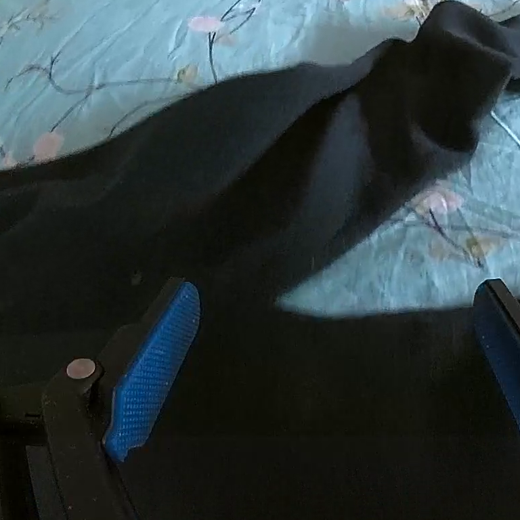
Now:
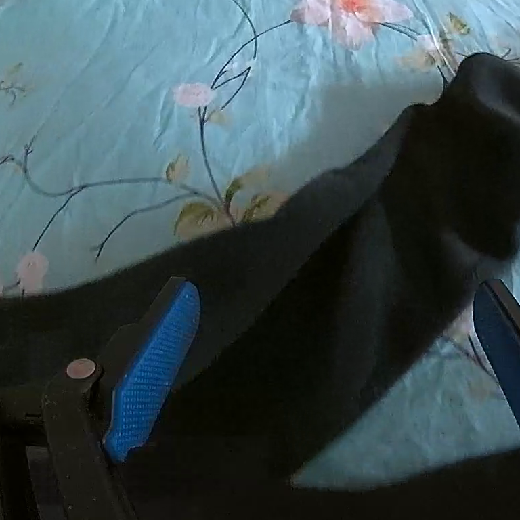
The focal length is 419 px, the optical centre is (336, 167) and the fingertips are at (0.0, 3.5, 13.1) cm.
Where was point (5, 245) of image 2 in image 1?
[23, 131]
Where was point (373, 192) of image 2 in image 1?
[349, 87]
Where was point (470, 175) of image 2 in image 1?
[435, 85]
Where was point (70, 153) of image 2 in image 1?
[91, 62]
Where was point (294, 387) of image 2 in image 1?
[272, 229]
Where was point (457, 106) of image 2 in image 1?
[426, 35]
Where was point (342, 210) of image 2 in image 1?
[321, 91]
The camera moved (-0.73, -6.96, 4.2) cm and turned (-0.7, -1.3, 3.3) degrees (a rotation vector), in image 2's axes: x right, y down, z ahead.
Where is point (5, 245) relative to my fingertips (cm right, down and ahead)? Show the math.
Same point in image 1: (23, 131)
Lens distortion: too large to triangulate
Depth by eye ≈ 21.3 cm
Right of the camera ≈ -22.3 cm
Down from the camera ≈ 5.2 cm
From the fingertips = (right, down, depth) - fingertips = (-22.3, 5.2, 21.3) - (0.0, 3.5, 13.1) = (-22.3, 1.7, 8.2) cm
Between the fingers? no
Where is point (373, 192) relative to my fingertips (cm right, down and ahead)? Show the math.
Same point in image 1: (349, 87)
Lens distortion: small
Without the rotation = (349, 87) rotated by (0.7, 1.3, -3.3) degrees = (354, 81)
Shift in y = 81 - 192 = -111 px
Pixels from centre = 81 - 167 = -86 px
Depth = (focal length × move down - pixels from centre × move ahead) / shift = (419 × (-6.96) - (-86) × 4.2) / (-111) = (-2916.24 - (-361.2)) / (-111) = -2555.04 / (-111) = 23.0 cm
Right of the camera = (x - centre x) × depth / focal length = (373 - 336) × 23.0 / 419 = 2.0 cm
Down from the camera = (y - centre y) × depth / focal length = (192 - 167) × 23.0 / 419 = 1.4 cm
From the fingertips = (right, down, depth) - fingertips = (2.0, 1.4, 23.0) - (0.0, 3.5, 13.1) = (2.0, -2.1, 9.9) cm
Between the fingers? no
